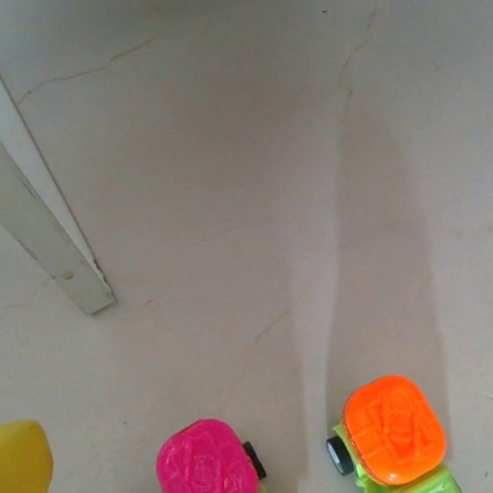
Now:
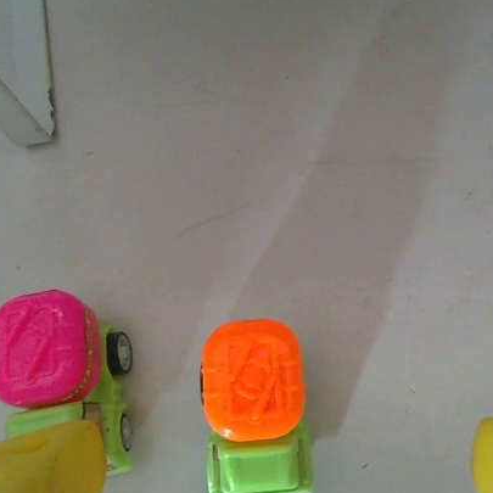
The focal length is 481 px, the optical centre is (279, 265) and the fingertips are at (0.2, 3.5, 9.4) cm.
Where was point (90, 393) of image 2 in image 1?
out of view
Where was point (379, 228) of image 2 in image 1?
[407, 281]
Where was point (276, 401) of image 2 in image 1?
[426, 434]
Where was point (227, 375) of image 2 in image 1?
[381, 430]
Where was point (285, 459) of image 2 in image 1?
[449, 481]
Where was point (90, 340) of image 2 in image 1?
[244, 451]
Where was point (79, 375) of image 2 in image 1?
[256, 482]
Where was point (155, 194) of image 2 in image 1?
[220, 316]
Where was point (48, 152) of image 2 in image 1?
[112, 312]
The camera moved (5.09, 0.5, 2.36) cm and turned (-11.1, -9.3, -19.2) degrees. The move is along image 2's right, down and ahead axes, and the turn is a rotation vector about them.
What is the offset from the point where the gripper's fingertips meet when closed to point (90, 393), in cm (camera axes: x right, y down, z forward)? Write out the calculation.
In image 1: out of view, so can't triangulate
Depth by eye ~ 13.0 cm
Right of the camera = (x - centre x) * depth / focal length = (90 - 279) * 13.0 / 481 = -5.1 cm
Down from the camera = (y - centre y) * depth / focal length = (393 - 265) * 13.0 / 481 = 3.5 cm
Offset = (right, down, depth) - fingertips = (-5.1, 3.5, 13.0) - (0.2, 3.5, 9.4) = (-5.3, 0.0, 3.6) cm
Between the fingers? no
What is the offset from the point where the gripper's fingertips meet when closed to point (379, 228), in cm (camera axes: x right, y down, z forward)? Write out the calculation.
In image 1: (407, 281)
Lens distortion: small
Corrected for the turn = (407, 281) rotated by (11.1, 9.3, 19.2) degrees = (497, 245)
Shift in x = 497 - 379 = 118 px
Pixels from centre = 497 - 279 = 218 px
Depth = (focal length * move right - pixels from centre * move ahead) / shift = (481 * 5.09 - 218 * 2.36) / 118 = (2448.29 - 514.48) / 118 = 1933.81 / 118 = 16.4 cm
Right of the camera = (x - centre x) * depth / focal length = (379 - 279) * 16.4 / 481 = 3.4 cm
Down from the camera = (y - centre y) * depth / focal length = (228 - 265) * 16.4 / 481 = -1.3 cm
Offset = (right, down, depth) - fingertips = (3.4, -1.3, 16.4) - (0.2, 3.5, 9.4) = (3.2, -4.8, 7.0) cm
Between the fingers? no
